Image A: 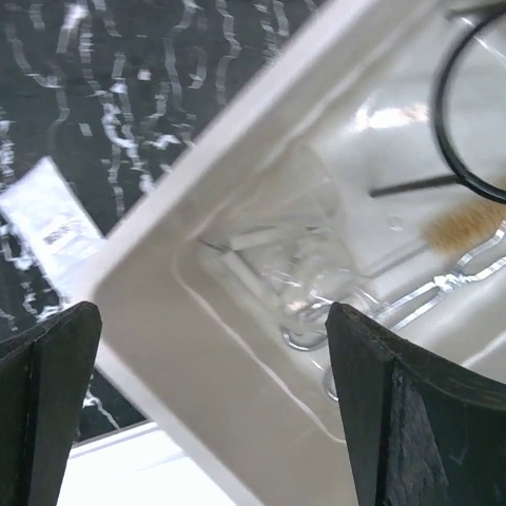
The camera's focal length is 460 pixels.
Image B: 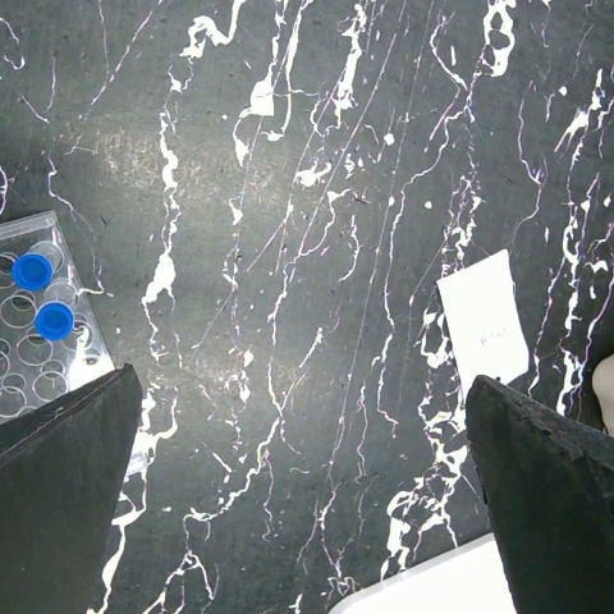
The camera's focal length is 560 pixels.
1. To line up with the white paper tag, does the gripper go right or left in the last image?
Right.
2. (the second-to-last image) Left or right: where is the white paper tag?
Left.
